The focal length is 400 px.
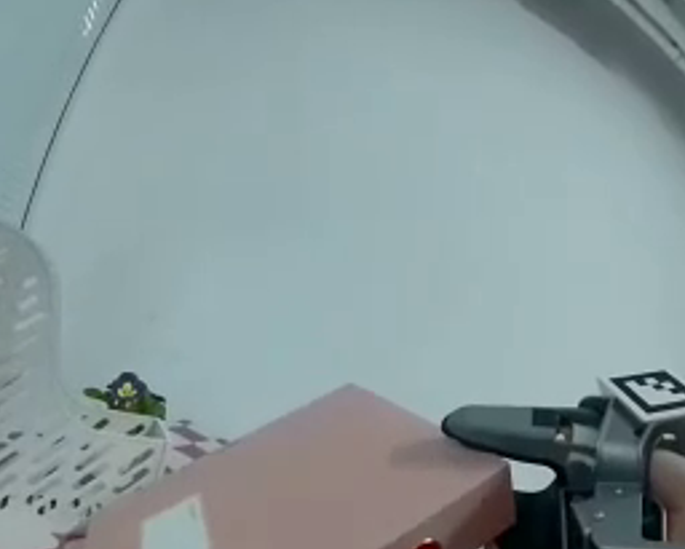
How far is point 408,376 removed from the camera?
4.103ft

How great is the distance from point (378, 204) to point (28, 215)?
95.3 cm

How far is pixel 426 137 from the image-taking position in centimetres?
135.4

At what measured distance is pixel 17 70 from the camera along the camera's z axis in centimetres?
62.4

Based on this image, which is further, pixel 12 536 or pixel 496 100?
pixel 496 100

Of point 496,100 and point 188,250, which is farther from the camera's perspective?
point 496,100

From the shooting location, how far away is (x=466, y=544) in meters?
0.209

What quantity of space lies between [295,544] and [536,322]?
1.381 metres

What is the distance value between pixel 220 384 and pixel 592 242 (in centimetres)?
145.5

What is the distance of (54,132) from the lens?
0.819 metres

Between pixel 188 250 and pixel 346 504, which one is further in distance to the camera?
pixel 188 250

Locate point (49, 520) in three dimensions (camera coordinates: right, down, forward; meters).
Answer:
(-0.322, 0.250, 0.317)

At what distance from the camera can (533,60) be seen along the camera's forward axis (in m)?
1.536

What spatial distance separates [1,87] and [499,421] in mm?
911

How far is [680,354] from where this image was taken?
5.193 feet

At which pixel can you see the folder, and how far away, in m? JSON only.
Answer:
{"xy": [284, 512], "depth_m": 0.231}

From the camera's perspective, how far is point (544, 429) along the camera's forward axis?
0.790 feet

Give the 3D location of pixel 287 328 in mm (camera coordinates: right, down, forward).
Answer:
(-162, 155, 1184)
